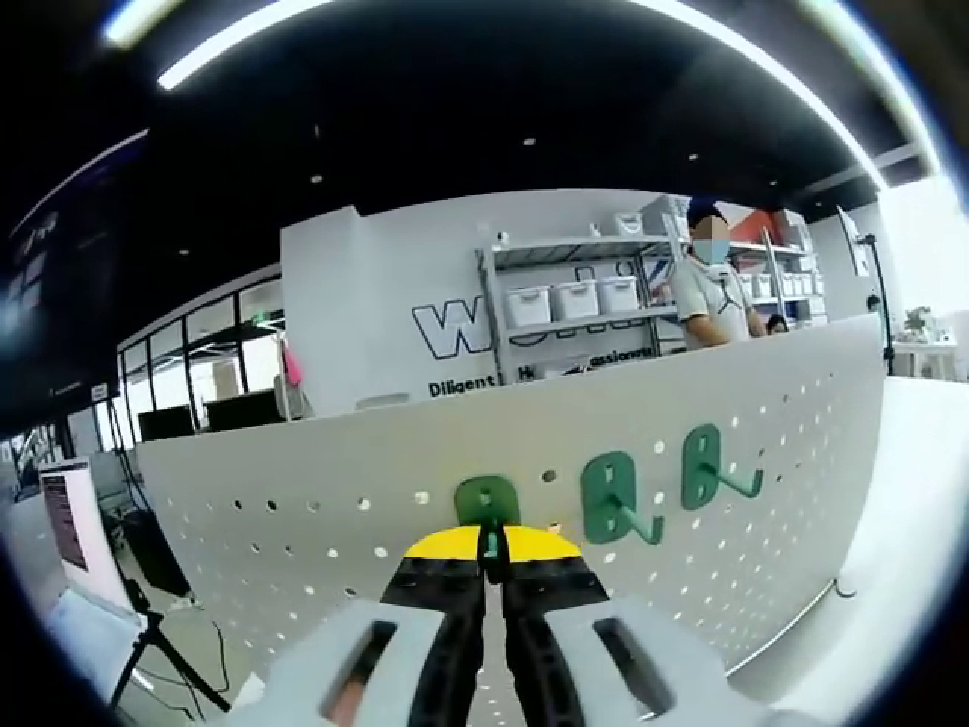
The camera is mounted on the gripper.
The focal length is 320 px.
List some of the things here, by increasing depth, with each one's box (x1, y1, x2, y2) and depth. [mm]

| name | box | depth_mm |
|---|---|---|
| metal shelving unit | [477, 215, 681, 385] | 2008 |
| white storage bin | [506, 286, 551, 329] | 2031 |
| white storage bin | [551, 280, 600, 320] | 2121 |
| white storage bin | [597, 276, 640, 314] | 2175 |
| white storage bin | [609, 212, 643, 236] | 2255 |
| computer monitor | [206, 389, 285, 432] | 2628 |

